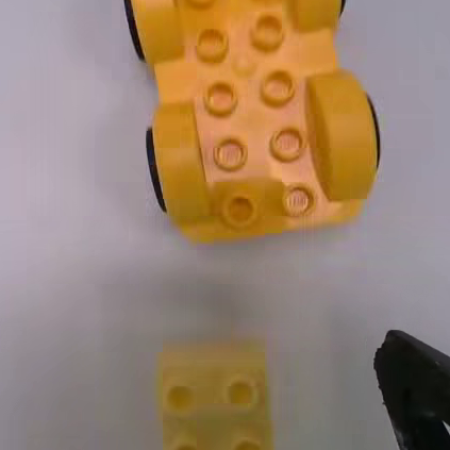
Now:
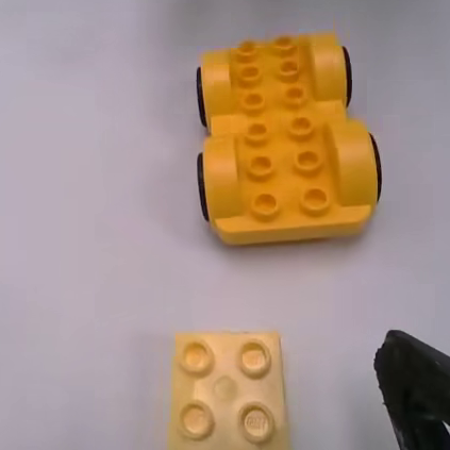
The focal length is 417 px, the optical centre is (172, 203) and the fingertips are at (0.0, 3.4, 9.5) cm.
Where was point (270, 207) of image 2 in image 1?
[245, 215]
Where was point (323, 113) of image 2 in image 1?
[308, 58]
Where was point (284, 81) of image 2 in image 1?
[253, 0]
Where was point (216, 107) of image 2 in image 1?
[159, 50]
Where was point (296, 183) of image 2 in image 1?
[274, 173]
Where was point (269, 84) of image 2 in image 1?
[231, 7]
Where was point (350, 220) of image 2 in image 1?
[339, 215]
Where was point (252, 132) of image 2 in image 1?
[214, 95]
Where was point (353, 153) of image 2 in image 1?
[347, 133]
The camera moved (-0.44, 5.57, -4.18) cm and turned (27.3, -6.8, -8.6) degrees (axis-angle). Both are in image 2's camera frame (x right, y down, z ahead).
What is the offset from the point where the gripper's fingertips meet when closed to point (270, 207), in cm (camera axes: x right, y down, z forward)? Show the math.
In image 1: (245, 215)
Lens distortion: small
Corrected for the turn = (245, 215) rotated by (-27.3, 6.8, 8.6) degrees = (293, 455)
Disparity in y = 455 − 207 = 248 px
Pixels from centre = 455 − 203 = 252 px
Depth = (focal length × move down − pixels from centre × move ahead) ÷ disparity = (417 × 5.57 − 252 × (-4.18)) ÷ 248 = (2322.69 − (-1053.36)) ÷ 248 = 3376.05 ÷ 248 = 13.6 cm
Right of the camera = (x − centre x) × depth ÷ focal length = (270 − 172) × 13.6 ÷ 417 = 3.2 cm
Down from the camera = (y − centre y) × depth ÷ focal length = (207 − 203) × 13.6 ÷ 417 = 0.1 cm
From the fingertips = (right, down, depth) − fingertips = (3.2, 0.1, 13.6) − (0.0, 3.4, 9.5) = (3.2, -3.3, 4.1) cm
Between the fingers? no
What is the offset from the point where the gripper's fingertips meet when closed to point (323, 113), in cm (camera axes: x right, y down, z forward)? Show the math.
In image 1: (308, 58)
Lens distortion: small
Corrected for the turn = (308, 58) rotated by (-27.3, 6.8, 8.6) degrees = (365, 286)
Disparity in y = 286 − 113 = 173 px
Pixels from centre = 286 − 203 = 83 px
Depth = (focal length × move down − pixels from centre × move ahead) ÷ disparity = (417 × 5.57 − 83 × (-4.18)) ÷ 173 = (2322.69 − (-346.94)) ÷ 173 = 2669.63 ÷ 173 = 15.4 cm
Right of the camera = (x − centre x) × depth ÷ focal length = (323 − 172) × 15.4 ÷ 417 = 5.6 cm
Down from the camera = (y − centre y) × depth ÷ focal length = (113 − 203) × 15.4 ÷ 417 = -3.3 cm
From the fingertips = (right, down, depth) − fingertips = (5.6, -3.3, 15.4) − (0.0, 3.4, 9.5) = (5.6, -6.7, 5.9) cm
Between the fingers? no
